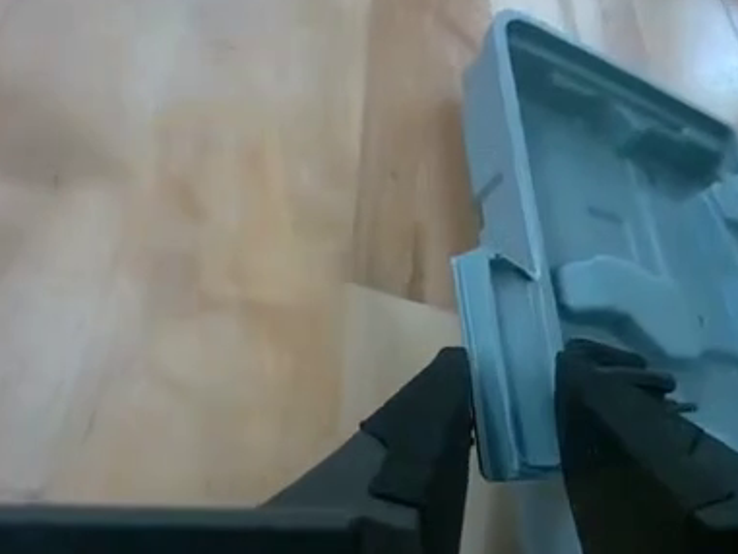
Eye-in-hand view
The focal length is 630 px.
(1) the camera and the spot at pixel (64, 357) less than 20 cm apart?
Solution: yes
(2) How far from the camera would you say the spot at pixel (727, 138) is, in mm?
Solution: around 196 mm
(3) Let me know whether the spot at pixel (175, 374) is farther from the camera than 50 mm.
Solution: yes
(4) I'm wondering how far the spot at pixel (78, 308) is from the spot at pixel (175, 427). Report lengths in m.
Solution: around 0.023 m
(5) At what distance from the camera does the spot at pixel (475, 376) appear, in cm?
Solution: around 10.6 cm
